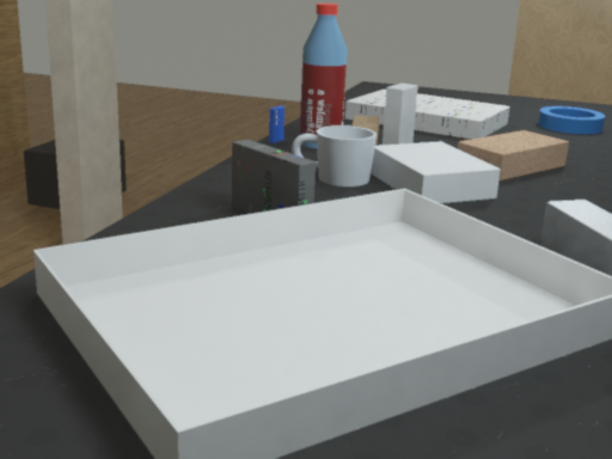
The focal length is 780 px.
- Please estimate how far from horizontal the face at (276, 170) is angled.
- ~90 degrees
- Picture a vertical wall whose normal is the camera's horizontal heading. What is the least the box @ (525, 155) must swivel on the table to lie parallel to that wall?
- ~38 degrees
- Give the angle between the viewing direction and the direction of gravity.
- ~70 degrees
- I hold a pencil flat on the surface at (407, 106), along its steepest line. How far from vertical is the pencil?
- ~0 degrees
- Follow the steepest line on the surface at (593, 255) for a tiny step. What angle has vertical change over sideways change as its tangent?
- ~90 degrees
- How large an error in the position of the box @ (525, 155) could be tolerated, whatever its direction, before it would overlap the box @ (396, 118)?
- ~3 inches
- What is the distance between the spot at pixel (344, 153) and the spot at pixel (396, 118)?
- ~6 inches
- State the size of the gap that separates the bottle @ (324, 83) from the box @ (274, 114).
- ~1 inch
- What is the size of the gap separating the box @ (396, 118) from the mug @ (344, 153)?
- ~3 inches
